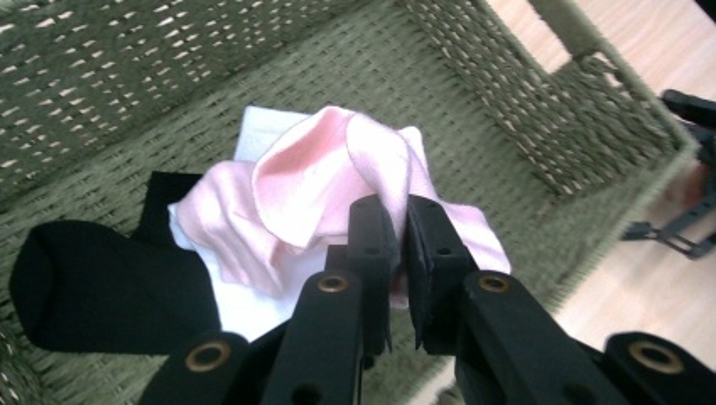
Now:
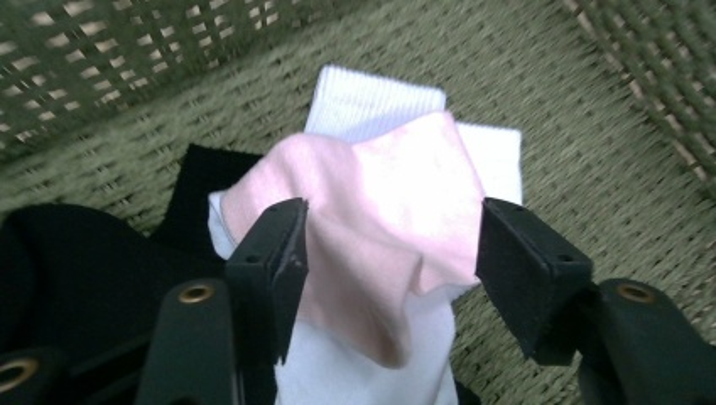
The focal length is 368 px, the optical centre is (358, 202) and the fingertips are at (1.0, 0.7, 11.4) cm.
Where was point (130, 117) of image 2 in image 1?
[108, 154]
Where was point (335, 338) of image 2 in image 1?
[255, 290]
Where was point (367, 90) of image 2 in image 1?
[278, 121]
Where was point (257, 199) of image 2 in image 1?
[198, 207]
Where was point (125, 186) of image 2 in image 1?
[108, 204]
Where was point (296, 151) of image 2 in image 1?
[220, 173]
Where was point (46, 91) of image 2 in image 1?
[47, 144]
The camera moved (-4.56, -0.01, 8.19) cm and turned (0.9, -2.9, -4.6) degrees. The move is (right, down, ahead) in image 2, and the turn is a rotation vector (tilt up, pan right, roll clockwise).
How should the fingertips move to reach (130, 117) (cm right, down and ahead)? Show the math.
In image 1: (108, 154)
Lens distortion: small
Corrected for the turn = (108, 154) rotated by (-0.9, 2.9, 4.6) degrees = (139, 143)
Disparity in y = 143 - 117 = 26 px
Pixels from centre = 143 - 202 = -59 px
Depth = (focal length * move down - pixels from centre * move ahead) / disparity = (368 * (-0.01) - (-59) * 8.19) / 26 = (-3.68 - (-483.21)) / 26 = 479.53 / 26 = 18.4 cm
Right of the camera = (x - centre x) * depth / focal length = (130 - 358) * 18.4 / 368 = -11.4 cm
Down from the camera = (y - centre y) * depth / focal length = (117 - 202) * 18.4 / 368 = -4.2 cm
Offset = (right, down, depth) - fingertips = (-11.4, -4.2, 18.4) - (1.0, 0.7, 11.4) = (-12.4, -4.9, 7.0) cm
Would closing now pinch that exact spot? no
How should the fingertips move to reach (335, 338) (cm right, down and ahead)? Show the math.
In image 1: (255, 290)
Lens distortion: small
Corrected for the turn = (255, 290) rotated by (-0.9, 2.9, 4.6) degrees = (268, 287)
Disparity in x = 268 - 335 = -67 px
Pixels from centre = 268 - 358 = -90 px
Depth = (focal length * move right - pixels from centre * move ahead) / disparity = (368 * (-4.56) - (-90) * 8.19) / (-67) = (-1678.08 - (-737.1)) / (-67) = -940.98 / (-67) = 14.0 cm
Right of the camera = (x - centre x) * depth / focal length = (335 - 358) * 14.0 / 368 = -0.9 cm
Down from the camera = (y - centre y) * depth / focal length = (338 - 202) * 14.0 / 368 = 5.2 cm
Offset = (right, down, depth) - fingertips = (-0.9, 5.2, 14.0) - (1.0, 0.7, 11.4) = (-1.9, 4.5, 2.6) cm
Would closing now pinch that exact spot? no
